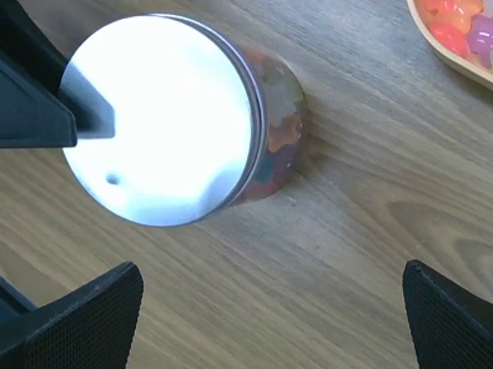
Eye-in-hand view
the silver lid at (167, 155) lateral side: left
